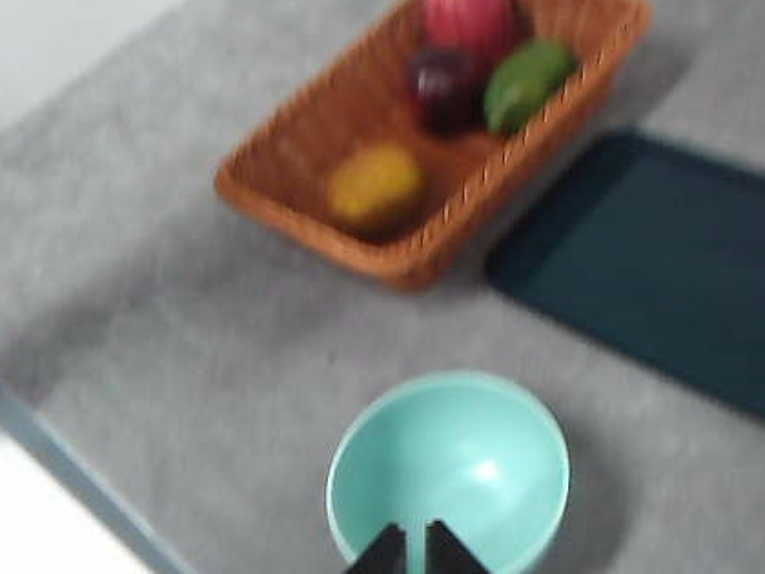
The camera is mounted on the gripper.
Query: How far should the end effector advance along its axis to be level with the yellowish fruit?
(A) 0.435 m
(B) 0.198 m
Result: (A)
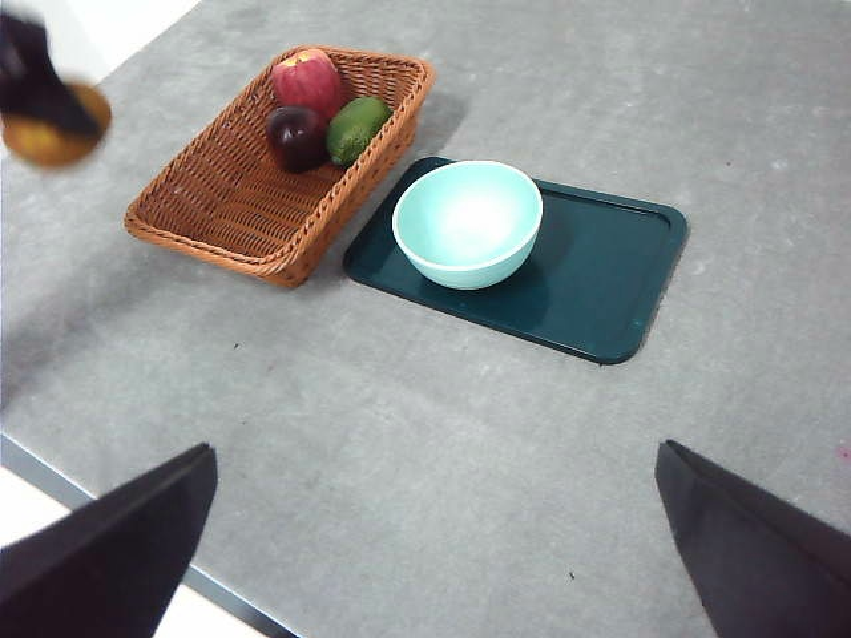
Query: How far should the end effector advance along its axis to be level with the kiwifruit?
(A) 0.303 m
(B) 0.142 m
Result: (A)
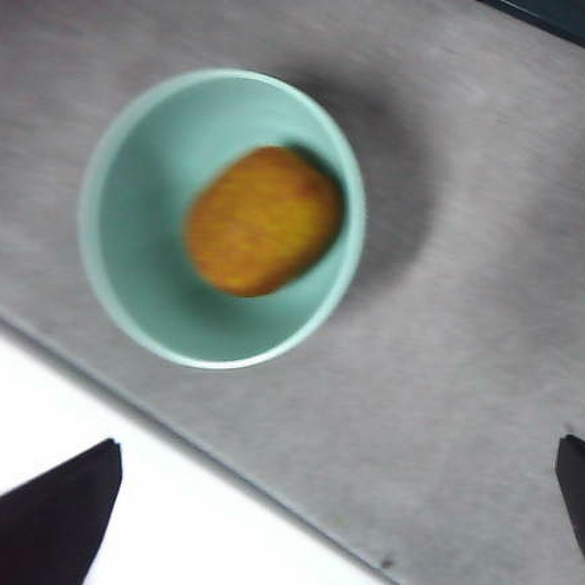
Query: How far should the end effector advance along its axis to be level with the mint-green bowl near [125, 281]?
(A) 0.091 m
(B) 0.143 m
Result: (B)
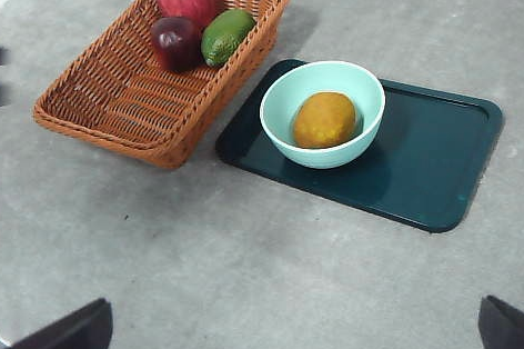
Query: How far should the end effector advance along its axis to be level with the yellowish fruit?
(A) 0.745 m
(B) 0.360 m
(C) 0.174 m
(D) 1.543 m
Result: (B)
